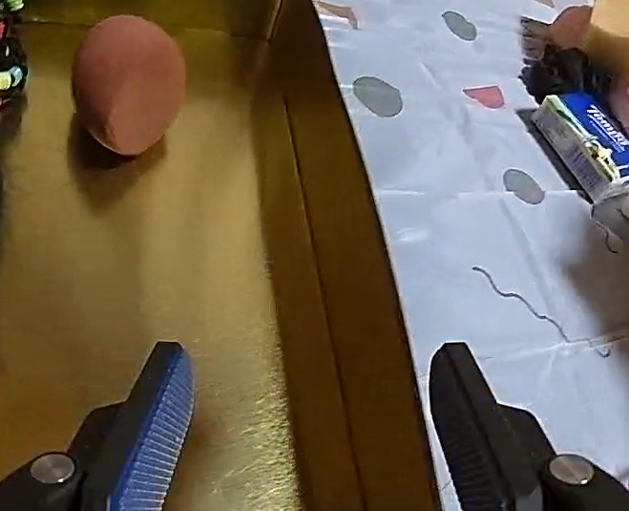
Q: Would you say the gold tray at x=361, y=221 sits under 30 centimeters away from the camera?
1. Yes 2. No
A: 1.
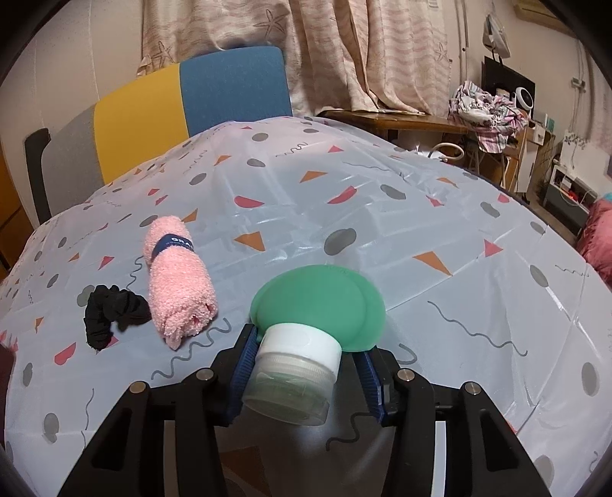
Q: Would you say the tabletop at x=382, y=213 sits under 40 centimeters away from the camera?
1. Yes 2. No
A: 1.
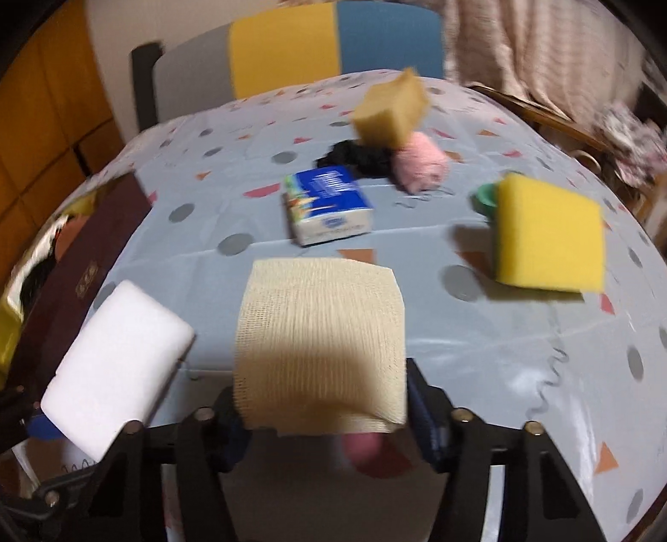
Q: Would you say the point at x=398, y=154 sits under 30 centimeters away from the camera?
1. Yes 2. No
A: 1.
